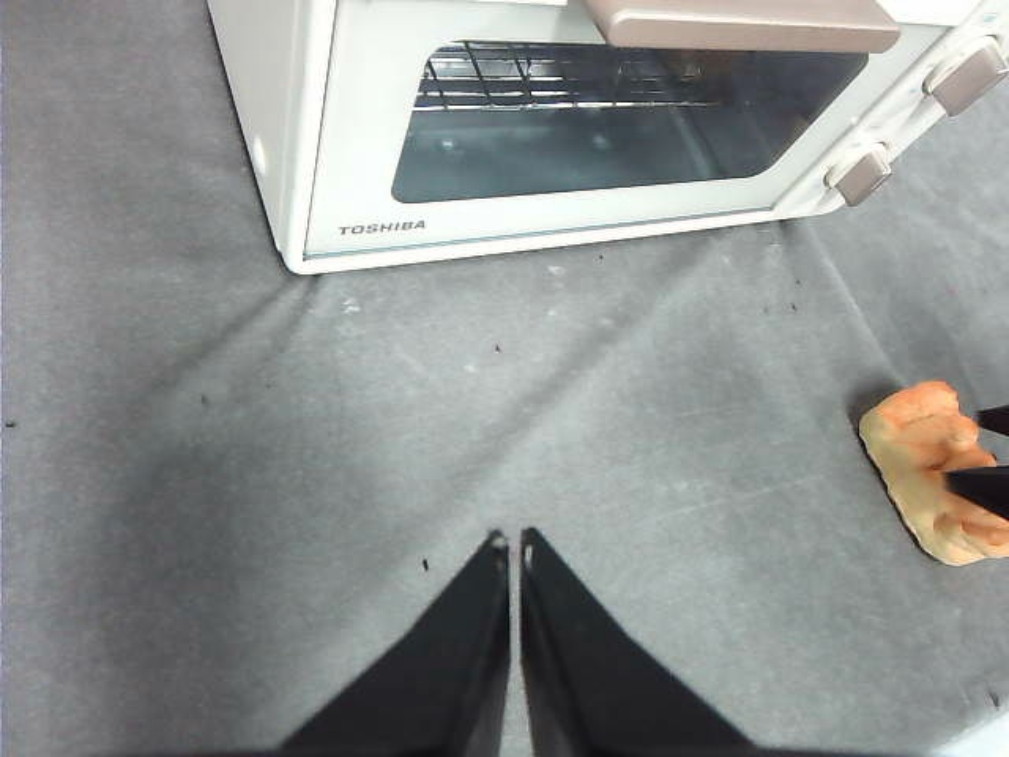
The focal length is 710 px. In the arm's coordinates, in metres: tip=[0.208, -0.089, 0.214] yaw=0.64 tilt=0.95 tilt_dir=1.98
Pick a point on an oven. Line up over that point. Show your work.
Oven: at (601, 126)
Going straight down, the gripper lands at: (377, 689)
Gap right in the image ≈ 0.105 m
Gap up in the image ≈ 0.329 m
Image right, in the arm's axes = (cos(yaw), sin(yaw)) = (cos(0.64), sin(0.64)) = (0.802, 0.597)
Image up, in the arm's axes = (-sin(yaw), cos(yaw)) = (-0.597, 0.802)
Move = gap right × image right + gap up × image up = 0.105 × (0.802, 0.597) + 0.329 × (-0.597, 0.802) = (-0.112, 0.327) m
Target = tip + move = (0.208, -0.089) + (-0.112, 0.327) = (0.096, 0.238) m
Distance to move = √((-0.112)² + 0.327²) = 0.346 m
Lined up already (within 0.02 m)? 0.346 ≥ 0.02, so no
